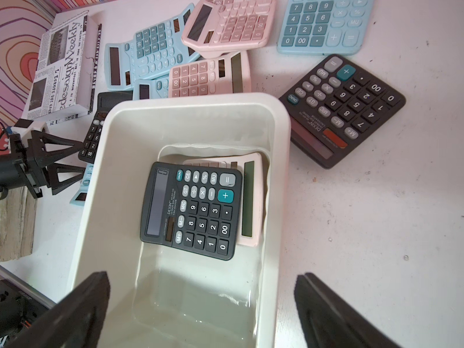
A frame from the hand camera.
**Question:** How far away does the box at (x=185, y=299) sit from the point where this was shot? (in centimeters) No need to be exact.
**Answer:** Around 31 cm

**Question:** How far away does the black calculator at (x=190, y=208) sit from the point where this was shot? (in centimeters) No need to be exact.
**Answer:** Around 29 cm

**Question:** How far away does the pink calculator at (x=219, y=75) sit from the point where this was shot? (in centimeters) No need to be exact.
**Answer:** Around 34 cm

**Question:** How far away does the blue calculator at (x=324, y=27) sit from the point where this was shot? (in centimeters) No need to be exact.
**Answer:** Around 30 cm

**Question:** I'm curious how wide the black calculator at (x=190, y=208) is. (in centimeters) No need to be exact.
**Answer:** Around 15 cm

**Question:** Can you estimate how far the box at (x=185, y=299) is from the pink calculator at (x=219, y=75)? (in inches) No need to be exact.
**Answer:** Around 14 in

